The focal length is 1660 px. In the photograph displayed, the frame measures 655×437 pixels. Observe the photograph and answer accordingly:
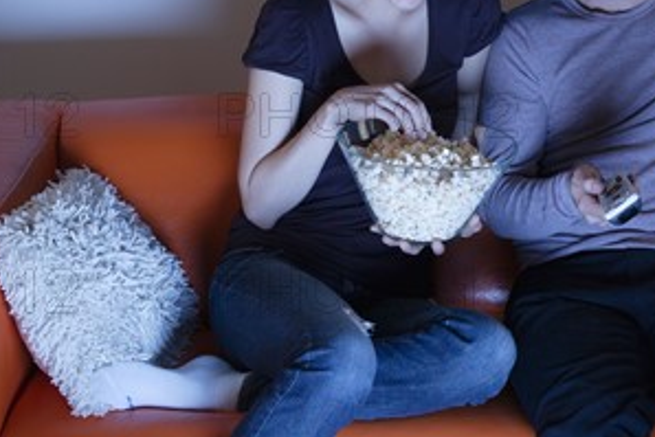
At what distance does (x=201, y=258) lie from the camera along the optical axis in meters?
2.56

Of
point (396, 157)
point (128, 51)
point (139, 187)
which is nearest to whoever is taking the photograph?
point (396, 157)

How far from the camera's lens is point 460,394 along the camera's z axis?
7.27ft

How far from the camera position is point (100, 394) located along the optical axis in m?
2.26

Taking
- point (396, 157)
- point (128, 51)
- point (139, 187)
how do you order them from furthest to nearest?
1. point (128, 51)
2. point (139, 187)
3. point (396, 157)

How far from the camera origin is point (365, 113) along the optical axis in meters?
2.16

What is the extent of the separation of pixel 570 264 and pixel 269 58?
20.6 inches

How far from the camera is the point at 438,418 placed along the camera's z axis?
87.0 inches

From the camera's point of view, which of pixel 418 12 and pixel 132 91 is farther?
pixel 132 91

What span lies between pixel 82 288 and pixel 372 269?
41cm

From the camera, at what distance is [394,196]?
2104 mm

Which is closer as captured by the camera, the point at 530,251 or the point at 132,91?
the point at 530,251

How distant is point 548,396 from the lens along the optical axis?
2178 mm

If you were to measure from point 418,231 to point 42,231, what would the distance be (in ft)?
1.69

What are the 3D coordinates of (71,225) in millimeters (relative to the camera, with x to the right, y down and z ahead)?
(-353, 9, 2325)

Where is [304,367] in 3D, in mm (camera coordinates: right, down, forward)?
(-29, 189, 2111)

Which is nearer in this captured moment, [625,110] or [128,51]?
[625,110]

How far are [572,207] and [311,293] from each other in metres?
0.38

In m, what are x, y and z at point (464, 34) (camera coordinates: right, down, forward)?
(0.20, -0.27, 2.39)

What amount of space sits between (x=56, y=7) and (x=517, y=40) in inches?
41.3

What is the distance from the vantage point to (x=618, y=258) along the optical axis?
2.35m

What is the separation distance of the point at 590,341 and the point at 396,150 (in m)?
0.40

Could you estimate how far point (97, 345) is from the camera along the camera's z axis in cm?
226
